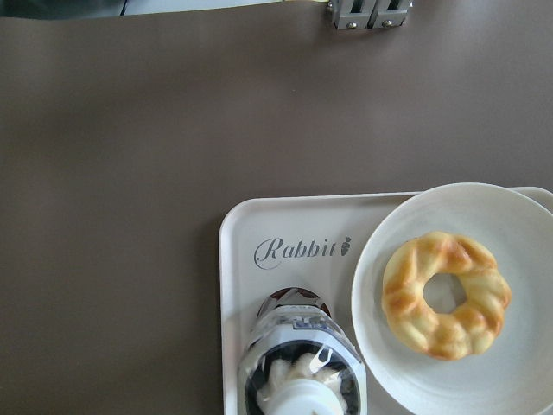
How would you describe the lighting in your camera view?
Dim, soft and fairly even
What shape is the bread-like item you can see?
A ring with bumpy edges
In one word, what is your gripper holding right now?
Nothing
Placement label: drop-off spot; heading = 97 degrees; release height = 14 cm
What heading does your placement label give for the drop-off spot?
The label gives a heading of 97 degrees.
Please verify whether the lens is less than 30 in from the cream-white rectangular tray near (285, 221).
yes
